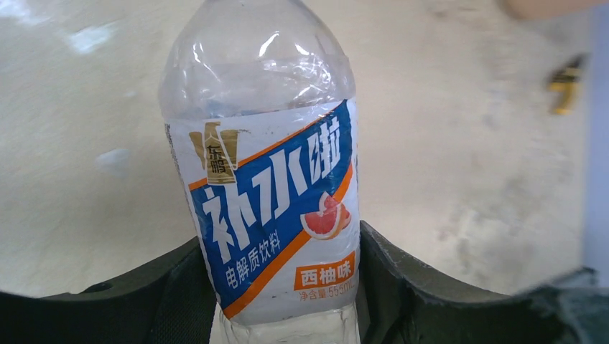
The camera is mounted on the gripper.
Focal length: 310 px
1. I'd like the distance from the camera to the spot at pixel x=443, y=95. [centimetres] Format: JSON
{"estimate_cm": 34.7}
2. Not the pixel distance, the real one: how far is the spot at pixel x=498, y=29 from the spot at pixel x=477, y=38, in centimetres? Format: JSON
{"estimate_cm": 5.6}
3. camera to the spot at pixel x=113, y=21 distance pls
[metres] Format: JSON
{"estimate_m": 0.178}
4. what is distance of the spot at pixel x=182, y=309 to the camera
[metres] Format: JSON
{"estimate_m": 0.084}
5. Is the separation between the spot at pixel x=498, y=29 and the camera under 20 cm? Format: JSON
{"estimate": false}
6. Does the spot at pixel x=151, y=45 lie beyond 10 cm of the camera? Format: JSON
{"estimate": true}
